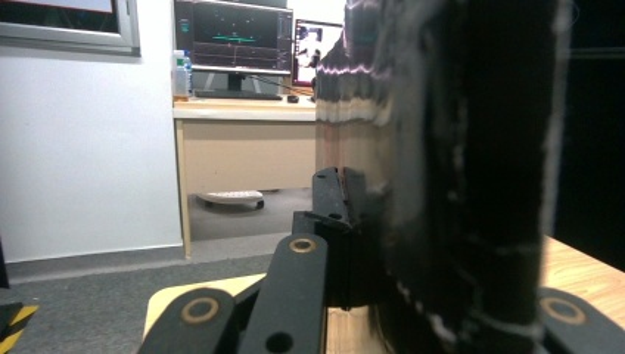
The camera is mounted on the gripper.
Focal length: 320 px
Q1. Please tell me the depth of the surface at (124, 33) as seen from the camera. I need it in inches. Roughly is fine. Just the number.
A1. 46

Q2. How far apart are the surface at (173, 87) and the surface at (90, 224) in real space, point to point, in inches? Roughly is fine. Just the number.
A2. 27

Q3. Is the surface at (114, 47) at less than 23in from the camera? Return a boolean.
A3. false

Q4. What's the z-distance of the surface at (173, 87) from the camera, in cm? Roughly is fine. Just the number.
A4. 131

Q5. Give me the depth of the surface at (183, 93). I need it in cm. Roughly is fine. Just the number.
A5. 139

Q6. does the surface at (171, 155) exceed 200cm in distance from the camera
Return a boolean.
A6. false

